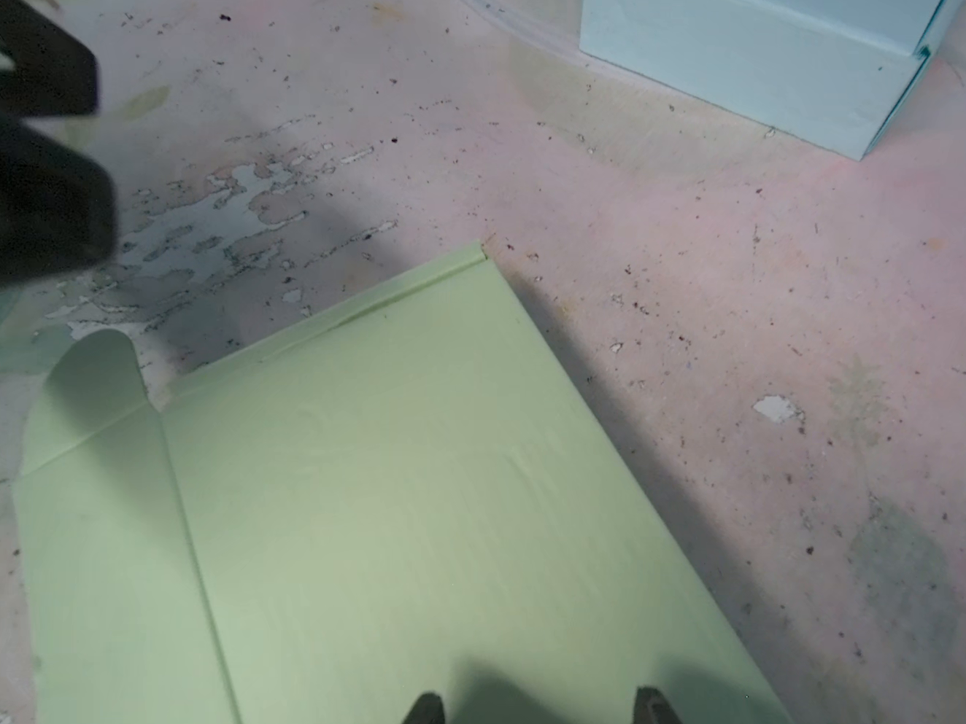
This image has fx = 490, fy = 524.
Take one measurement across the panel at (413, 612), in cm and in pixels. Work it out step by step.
Actual size: about 10.1 cm
Opposite edges: (243, 721), (630, 475)
Apparent size = sqrt((630 - 243)^2 + (721 - 475)^2) = 459 px
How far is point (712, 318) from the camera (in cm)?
19.6
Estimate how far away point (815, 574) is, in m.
0.160
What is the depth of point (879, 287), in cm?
20.0
